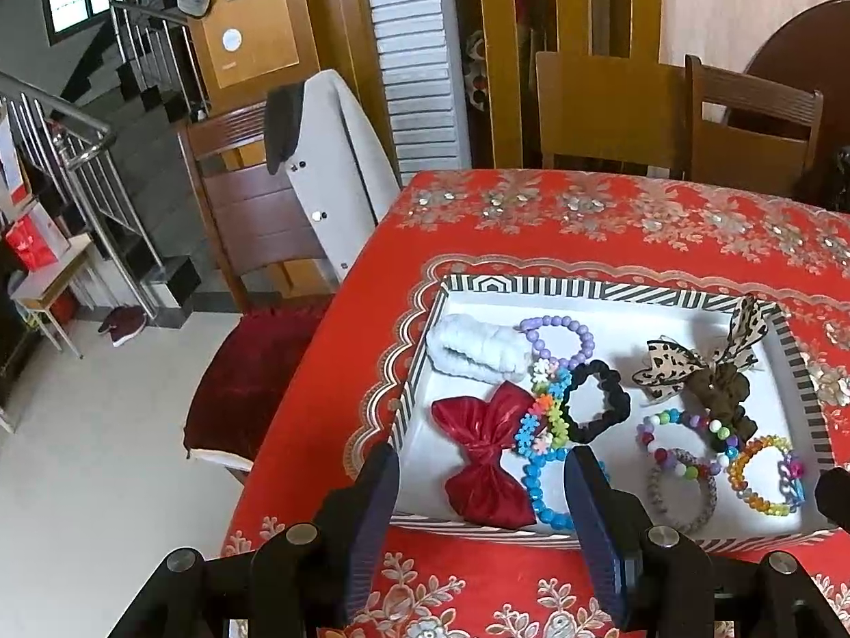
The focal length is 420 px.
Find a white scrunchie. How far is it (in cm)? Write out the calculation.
Location: (479, 343)
Edge pixels: (426, 337), (533, 364)
Size in the image = sqrt((533 - 426)^2 + (364 - 337)^2) = 110 px
True size: about 8.7 cm
Depth = focal length * true size / size in the image = 420 * 8.7 / 110 = 33.2 cm
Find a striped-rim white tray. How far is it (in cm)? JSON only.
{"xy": [622, 294], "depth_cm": 36.6}
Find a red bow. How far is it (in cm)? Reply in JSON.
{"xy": [485, 450], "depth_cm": 28.2}
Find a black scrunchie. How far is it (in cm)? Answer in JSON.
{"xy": [595, 402], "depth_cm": 32.4}
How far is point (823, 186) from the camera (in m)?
0.734
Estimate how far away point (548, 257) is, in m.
0.456
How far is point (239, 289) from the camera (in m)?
0.923
